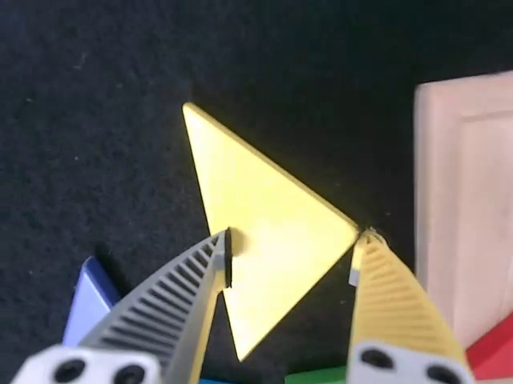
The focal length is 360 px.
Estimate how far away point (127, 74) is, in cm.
10.9
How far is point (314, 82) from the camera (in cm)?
10.9
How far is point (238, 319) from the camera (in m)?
0.131
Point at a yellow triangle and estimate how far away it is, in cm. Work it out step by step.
Position in the image: (289, 236)
Edge pixels: (211, 232), (331, 205)
Size in pixels = sqrt((331 - 211)^2 + (232 - 205)^2) = 123 px
Actual size ≈ 3.9 cm
Distance = focal length * actual size / size in pixels = 360 * 3.9 / 123 = 11.4 cm
